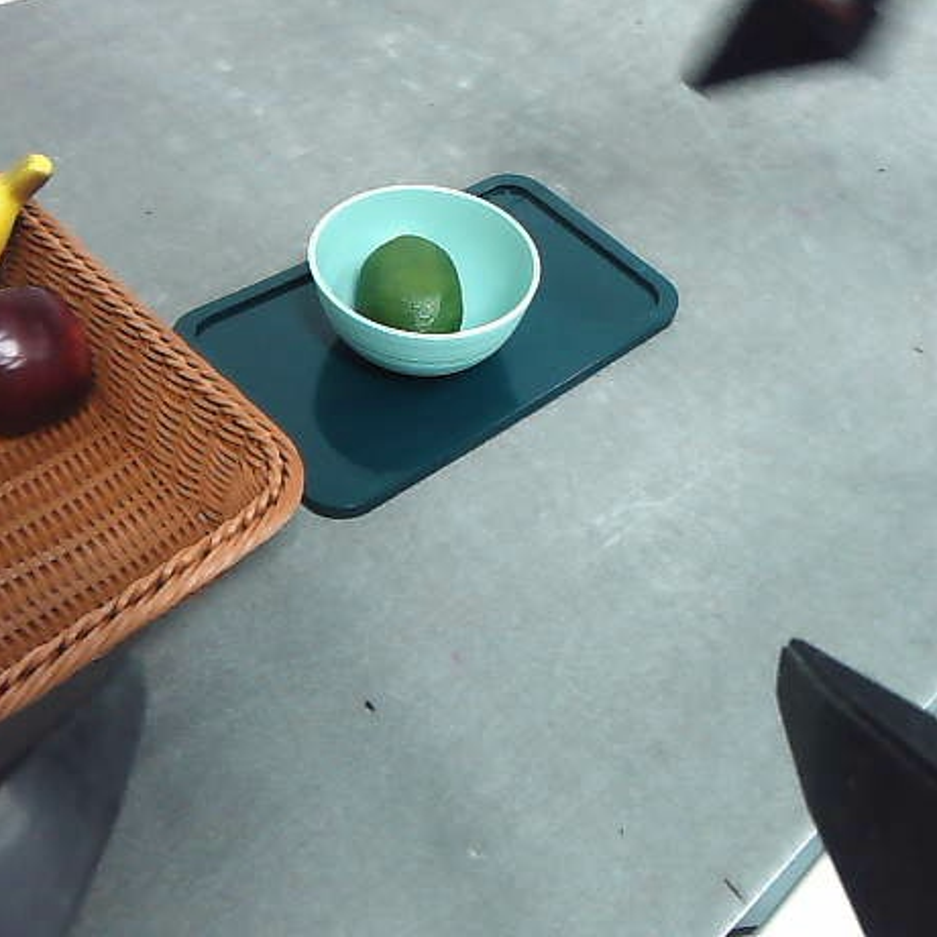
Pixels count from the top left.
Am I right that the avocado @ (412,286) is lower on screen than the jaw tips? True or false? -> False.
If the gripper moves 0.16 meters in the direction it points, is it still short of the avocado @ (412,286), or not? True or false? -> True.
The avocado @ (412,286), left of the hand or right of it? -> Left.
